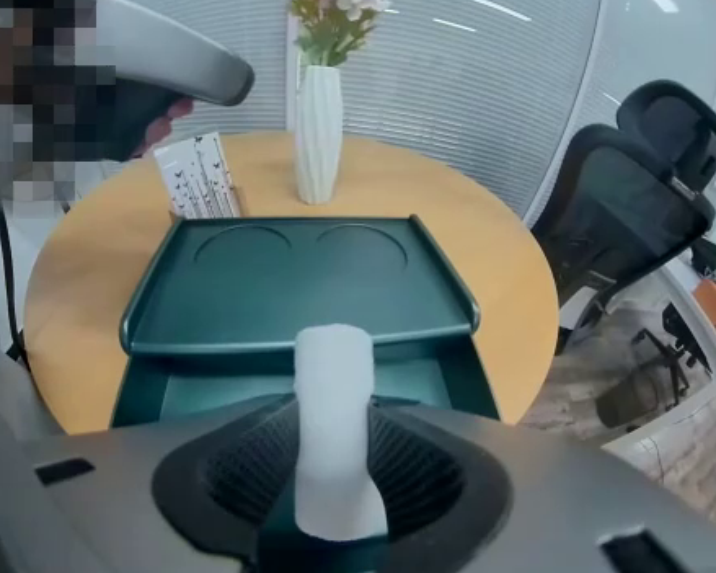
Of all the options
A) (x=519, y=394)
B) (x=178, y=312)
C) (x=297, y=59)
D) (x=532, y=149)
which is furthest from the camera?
(x=532, y=149)

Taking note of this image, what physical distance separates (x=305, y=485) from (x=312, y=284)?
0.431 ft

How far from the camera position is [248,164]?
1.773ft

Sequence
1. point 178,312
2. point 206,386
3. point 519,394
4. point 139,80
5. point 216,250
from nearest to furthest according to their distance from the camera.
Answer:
point 139,80 → point 178,312 → point 206,386 → point 216,250 → point 519,394

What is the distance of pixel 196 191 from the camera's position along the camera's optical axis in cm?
26.1

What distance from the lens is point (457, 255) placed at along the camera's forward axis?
37.4 centimetres

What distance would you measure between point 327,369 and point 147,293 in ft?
0.470

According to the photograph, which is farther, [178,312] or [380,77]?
[380,77]

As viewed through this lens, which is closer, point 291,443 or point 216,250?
point 291,443

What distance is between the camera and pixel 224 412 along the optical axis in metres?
0.078

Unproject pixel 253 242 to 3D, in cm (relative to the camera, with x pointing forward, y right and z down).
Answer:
(20.7, -9.4, -4.0)

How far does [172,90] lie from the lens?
70 millimetres

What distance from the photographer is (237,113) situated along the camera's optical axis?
76.9 cm

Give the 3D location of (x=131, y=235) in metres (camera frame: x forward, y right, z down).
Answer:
(0.289, -0.353, -0.077)

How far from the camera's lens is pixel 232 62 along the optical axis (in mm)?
75

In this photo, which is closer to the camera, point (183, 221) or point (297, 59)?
point (183, 221)

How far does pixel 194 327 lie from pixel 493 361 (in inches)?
10.85

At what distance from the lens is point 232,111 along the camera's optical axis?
0.762 m

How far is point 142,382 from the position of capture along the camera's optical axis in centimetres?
12.8

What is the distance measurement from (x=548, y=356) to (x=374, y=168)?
0.557m

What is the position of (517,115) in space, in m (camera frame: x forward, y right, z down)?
(0.775, 0.651, -0.664)

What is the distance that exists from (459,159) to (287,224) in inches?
38.60

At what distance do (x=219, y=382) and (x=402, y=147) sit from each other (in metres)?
1.008
